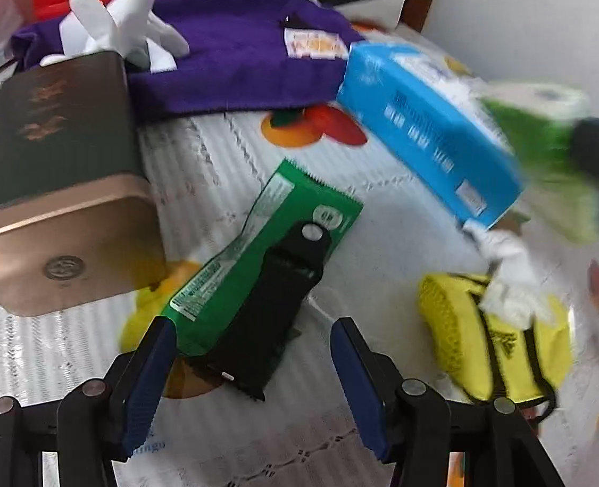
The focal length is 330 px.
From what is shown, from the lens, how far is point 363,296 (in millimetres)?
161

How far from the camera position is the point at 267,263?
0.15m

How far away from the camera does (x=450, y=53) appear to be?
596mm

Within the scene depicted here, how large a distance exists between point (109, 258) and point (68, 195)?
32 mm

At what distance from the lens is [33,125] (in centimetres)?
9.3

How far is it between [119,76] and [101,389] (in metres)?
0.14

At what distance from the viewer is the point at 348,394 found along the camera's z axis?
0.312 ft

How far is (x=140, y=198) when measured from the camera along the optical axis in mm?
94

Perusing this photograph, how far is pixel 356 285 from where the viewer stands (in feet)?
0.54

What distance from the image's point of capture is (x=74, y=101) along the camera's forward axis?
0.345 feet

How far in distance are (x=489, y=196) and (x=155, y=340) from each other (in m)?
0.20

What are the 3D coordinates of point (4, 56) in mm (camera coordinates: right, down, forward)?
(-303, -204, 194)

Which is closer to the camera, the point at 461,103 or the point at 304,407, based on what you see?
the point at 304,407

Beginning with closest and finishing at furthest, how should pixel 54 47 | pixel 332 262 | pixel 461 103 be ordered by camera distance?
pixel 332 262 → pixel 461 103 → pixel 54 47

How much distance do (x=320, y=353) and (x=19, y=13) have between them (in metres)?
0.45

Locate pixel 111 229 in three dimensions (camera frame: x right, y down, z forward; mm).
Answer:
(-63, -5, 97)

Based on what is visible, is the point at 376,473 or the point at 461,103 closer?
the point at 376,473

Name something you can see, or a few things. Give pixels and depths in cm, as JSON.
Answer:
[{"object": "yellow pouch", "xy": [493, 339], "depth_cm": 13.6}, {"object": "blue tissue pack", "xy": [428, 132], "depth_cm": 19.8}]
